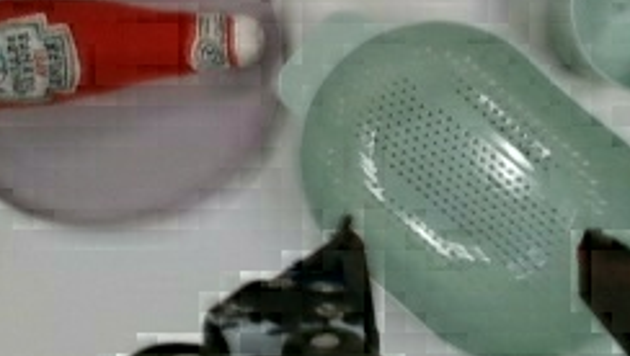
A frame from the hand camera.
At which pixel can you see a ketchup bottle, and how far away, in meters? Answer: <81, 50>, 0.52 m
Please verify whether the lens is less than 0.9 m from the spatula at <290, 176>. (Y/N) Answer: I can't spot any spatula.
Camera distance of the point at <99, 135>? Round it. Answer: 0.58 m
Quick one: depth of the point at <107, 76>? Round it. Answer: 0.53 m
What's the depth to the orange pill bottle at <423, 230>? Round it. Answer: This photo doesn't show any orange pill bottle.
